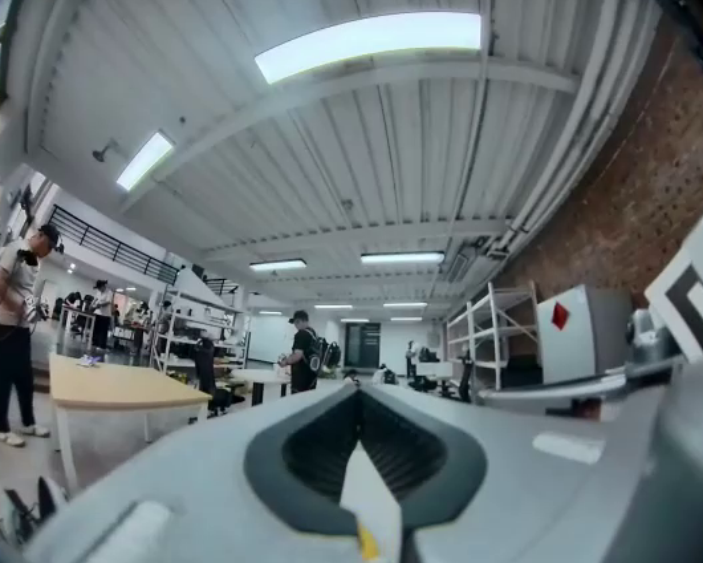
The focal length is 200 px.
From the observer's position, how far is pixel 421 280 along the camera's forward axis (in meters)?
3.797

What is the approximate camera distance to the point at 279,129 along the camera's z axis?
1.303 m

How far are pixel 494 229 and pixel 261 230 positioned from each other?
306.4cm

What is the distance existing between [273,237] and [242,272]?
1693 millimetres

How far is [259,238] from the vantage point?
2909 millimetres

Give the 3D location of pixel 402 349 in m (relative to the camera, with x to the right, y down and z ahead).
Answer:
(1.275, 1.697, 4.736)

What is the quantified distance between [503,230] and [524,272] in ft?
1.997

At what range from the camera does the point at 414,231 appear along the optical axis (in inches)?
92.74

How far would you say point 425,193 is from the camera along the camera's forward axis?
1.912m

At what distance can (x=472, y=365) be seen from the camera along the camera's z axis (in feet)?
7.644

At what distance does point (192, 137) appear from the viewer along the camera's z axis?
48.88 inches

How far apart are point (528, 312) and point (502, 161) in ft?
5.832

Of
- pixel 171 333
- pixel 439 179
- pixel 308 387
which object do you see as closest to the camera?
pixel 439 179

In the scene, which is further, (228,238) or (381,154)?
(228,238)

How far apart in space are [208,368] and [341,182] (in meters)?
2.307

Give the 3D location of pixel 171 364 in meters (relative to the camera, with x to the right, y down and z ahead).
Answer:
(-2.647, 1.209, 2.203)

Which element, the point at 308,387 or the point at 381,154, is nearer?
the point at 381,154

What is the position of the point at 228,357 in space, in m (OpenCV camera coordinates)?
(-2.350, 1.457, 3.316)

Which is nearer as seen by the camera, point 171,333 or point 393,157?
point 393,157

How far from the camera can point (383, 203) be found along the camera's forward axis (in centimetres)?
212.1

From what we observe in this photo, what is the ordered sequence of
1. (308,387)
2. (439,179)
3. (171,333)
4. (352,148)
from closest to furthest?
(352,148) → (439,179) → (308,387) → (171,333)

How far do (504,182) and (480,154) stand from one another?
18.43 inches

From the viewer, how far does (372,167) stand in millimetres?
1667
